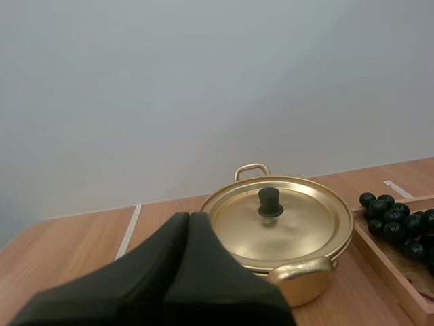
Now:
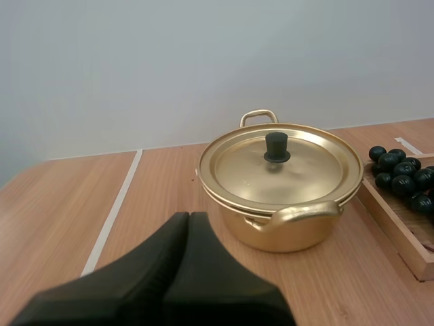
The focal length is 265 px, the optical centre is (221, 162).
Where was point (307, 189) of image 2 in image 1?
[302, 243]
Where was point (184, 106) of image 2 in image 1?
[181, 161]
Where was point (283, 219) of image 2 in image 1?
[279, 278]
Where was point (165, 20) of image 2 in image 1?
[161, 86]
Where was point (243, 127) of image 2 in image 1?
[237, 181]
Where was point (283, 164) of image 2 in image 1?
[277, 218]
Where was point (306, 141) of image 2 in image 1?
[298, 192]
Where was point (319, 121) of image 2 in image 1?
[311, 168]
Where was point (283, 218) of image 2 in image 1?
[279, 276]
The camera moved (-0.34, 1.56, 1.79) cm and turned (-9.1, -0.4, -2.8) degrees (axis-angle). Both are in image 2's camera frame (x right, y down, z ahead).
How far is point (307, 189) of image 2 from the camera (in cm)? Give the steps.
In image 1: (302, 243)
Lens distortion: small
Without the rotation = (302, 243) rotated by (9.1, 0.4, 2.8) degrees = (298, 203)
Disparity in y = 203 - 189 = 14 px
Pixels from centre = 203 - 162 = 41 px
Depth = (focal length * move down - pixels from centre * move ahead) / disparity = (265 * 1.56 - 41 * 1.79) / 14 = (413.4 - 73.39) / 14 = 340.01 / 14 = 24.3 cm
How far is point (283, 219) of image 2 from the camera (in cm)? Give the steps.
In image 1: (279, 278)
Lens distortion: small
Without the rotation = (279, 278) rotated by (9.1, 0.4, 2.8) degrees = (273, 233)
Disparity in y = 233 - 219 = 14 px
Pixels from centre = 233 - 162 = 71 px
Depth = (focal length * move down - pixels from centre * move ahead) / disparity = (265 * 1.56 - 71 * 1.79) / 14 = (413.4 - 127.09) / 14 = 286.31 / 14 = 20.5 cm
